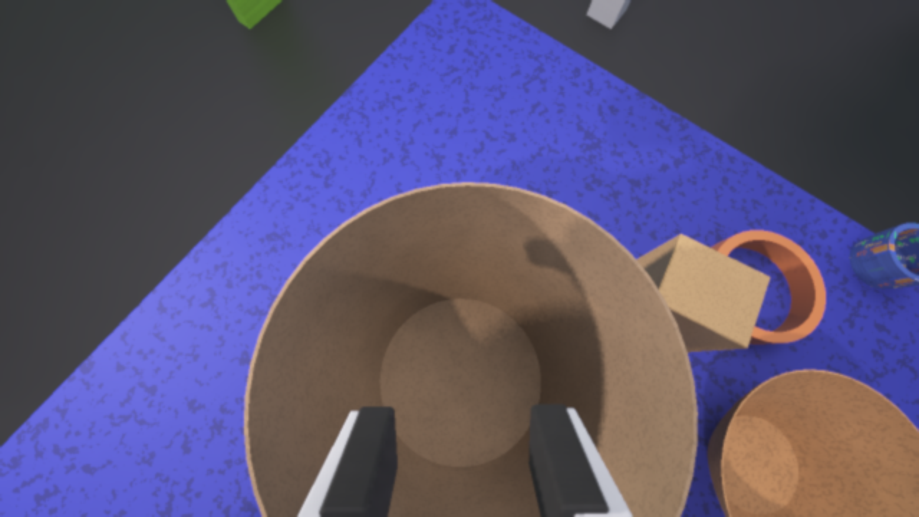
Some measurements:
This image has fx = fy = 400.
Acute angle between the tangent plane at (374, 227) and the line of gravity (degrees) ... 4
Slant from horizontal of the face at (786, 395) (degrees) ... 62
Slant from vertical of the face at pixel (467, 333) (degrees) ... 90
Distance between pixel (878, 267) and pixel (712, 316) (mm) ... 208
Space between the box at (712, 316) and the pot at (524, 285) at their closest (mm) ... 45
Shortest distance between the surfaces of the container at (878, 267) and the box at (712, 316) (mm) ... 149
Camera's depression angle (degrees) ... 75
